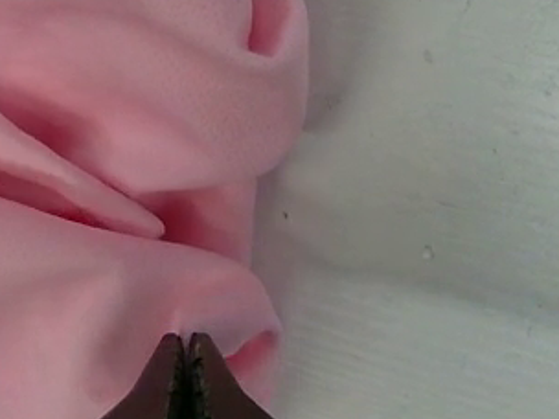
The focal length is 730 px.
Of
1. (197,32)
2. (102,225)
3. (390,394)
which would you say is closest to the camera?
(197,32)

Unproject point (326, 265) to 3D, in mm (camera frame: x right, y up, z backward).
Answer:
(11, -14, -176)

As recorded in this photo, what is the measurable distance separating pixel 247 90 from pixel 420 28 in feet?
0.122

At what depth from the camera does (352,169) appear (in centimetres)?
16.5

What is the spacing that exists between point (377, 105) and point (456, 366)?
0.069m

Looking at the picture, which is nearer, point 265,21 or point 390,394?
point 265,21

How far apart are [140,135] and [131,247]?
2.4 cm

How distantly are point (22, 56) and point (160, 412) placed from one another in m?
0.089

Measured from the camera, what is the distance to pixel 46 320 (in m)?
0.149

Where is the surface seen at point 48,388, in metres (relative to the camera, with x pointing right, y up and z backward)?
(-0.052, -0.040, -0.157)

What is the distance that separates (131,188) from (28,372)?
47 millimetres

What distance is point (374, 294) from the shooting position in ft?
0.582

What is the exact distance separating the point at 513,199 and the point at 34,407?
0.117 meters

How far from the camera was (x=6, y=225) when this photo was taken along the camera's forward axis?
147 mm

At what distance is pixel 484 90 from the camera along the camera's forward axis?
0.498 feet

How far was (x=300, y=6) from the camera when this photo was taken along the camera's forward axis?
0.141 metres

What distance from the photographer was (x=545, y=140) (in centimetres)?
15.4

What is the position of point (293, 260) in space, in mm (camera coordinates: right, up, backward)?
(3, -12, -178)

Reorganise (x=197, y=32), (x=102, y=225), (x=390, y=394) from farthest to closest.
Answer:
(x=390, y=394)
(x=102, y=225)
(x=197, y=32)

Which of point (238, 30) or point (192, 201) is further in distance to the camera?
point (192, 201)

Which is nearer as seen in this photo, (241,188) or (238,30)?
(238,30)

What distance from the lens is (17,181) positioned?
16.0cm

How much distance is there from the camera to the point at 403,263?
172mm
